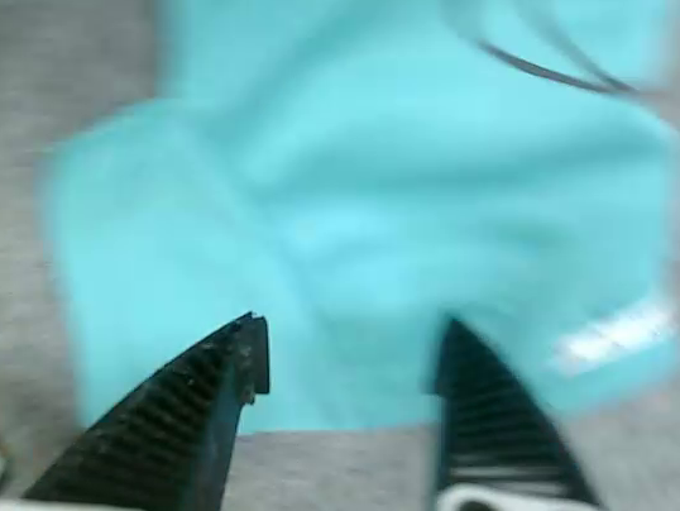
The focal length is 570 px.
Range to pixel (77, 305)? Reply in plain English.
Answer: Maybe 192 mm.
Can you tell how much farther the camera is from pixel (27, 476) than from pixel (65, 178)? Reply in plain English.
Answer: It's 41 mm deeper.
depth from camera for pixel (573, 82)
Reply in plain English.
Answer: The camera is 191 mm from pixel (573, 82).
Is pixel (37, 297) more than 400 mm from where the picture was taken? (Y/N)
Answer: N
What's the additional depth of pixel (168, 277) compared with pixel (261, 364)? Reply in plain English.
Answer: Close to 68 mm.
